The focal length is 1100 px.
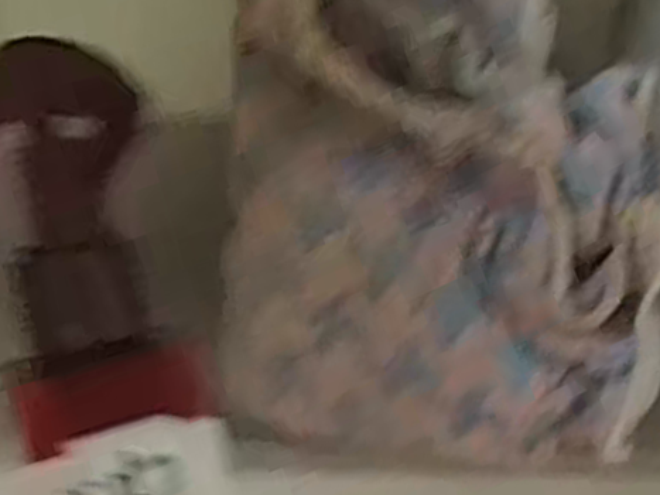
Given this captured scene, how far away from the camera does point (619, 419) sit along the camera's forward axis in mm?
374

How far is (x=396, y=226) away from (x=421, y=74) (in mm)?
56

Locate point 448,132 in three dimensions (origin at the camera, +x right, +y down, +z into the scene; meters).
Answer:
(0.041, -0.040, 0.379)

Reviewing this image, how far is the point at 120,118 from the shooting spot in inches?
9.74

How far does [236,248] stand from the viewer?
39.3 centimetres

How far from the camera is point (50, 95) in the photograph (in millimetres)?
241

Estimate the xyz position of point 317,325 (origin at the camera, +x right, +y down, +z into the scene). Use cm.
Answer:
(-0.4, 2.7, 38.4)

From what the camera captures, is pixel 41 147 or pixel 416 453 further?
pixel 416 453

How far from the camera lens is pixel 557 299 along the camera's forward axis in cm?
37.2

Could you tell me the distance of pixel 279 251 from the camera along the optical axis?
1.265ft

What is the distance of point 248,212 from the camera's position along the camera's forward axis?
0.39 meters

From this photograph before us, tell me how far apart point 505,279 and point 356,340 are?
0.06 meters

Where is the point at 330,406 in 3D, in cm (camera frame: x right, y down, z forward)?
(0.0, 5.6, 39.0)

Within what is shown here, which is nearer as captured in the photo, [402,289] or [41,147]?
[41,147]

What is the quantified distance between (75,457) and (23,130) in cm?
7.0

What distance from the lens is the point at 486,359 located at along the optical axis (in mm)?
378

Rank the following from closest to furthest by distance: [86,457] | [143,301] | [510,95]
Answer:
[86,457], [143,301], [510,95]

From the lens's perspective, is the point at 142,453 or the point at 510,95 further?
the point at 510,95

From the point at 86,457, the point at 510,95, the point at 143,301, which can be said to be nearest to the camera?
the point at 86,457

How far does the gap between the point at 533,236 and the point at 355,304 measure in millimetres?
67

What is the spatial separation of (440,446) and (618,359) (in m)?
0.07

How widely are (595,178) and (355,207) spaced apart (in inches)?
3.35

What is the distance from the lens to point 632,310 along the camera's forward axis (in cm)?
37.5
